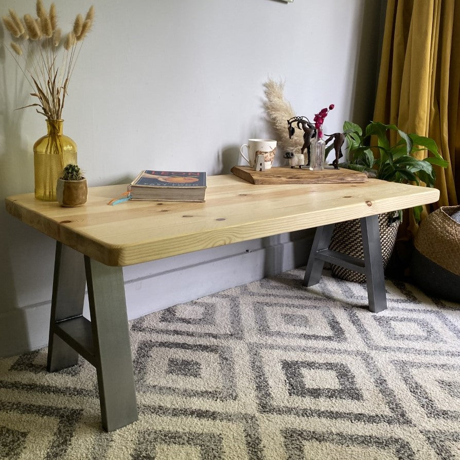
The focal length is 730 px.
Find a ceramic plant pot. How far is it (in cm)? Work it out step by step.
Position in the image: (72, 192)
Edges: (56, 193), (87, 191)
Size in pixels = √((87 − 56)² + (193 − 191)²) = 31 px
True size ≈ 7.5 cm
Depth = focal length × true size ÷ size in pixels = 730 × 7.5 ÷ 31 = 176.6 cm
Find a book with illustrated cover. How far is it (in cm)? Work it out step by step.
Position in the image: (169, 186)
Edges: (127, 188), (206, 186)
Size in pixels = √((206 − 127)² + (188 − 186)²) = 79 px
True size ≈ 20.0 cm
Depth = focal length × true size ÷ size in pixels = 730 × 20.0 ÷ 79 = 184.8 cm
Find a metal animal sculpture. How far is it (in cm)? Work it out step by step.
Position in the image: (306, 133)
Edges: (297, 117), (309, 164)
Size in pixels = √((309 − 297)² + (164 − 117)²) = 49 px
True size ≈ 15.5 cm
Depth = focal length × true size ÷ size in pixels = 730 × 15.5 ÷ 49 = 230.9 cm
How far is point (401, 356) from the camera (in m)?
2.027
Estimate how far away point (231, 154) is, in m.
2.370
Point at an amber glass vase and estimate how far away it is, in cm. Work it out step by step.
Position in the image: (52, 159)
Edges: (42, 199), (60, 120)
Size in pixels = √((60 − 42)² + (199 − 120)²) = 81 px
True size ≈ 20.1 cm
Depth = focal length × true size ÷ size in pixels = 730 × 20.1 ÷ 81 = 181.1 cm
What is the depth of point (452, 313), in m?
2.319
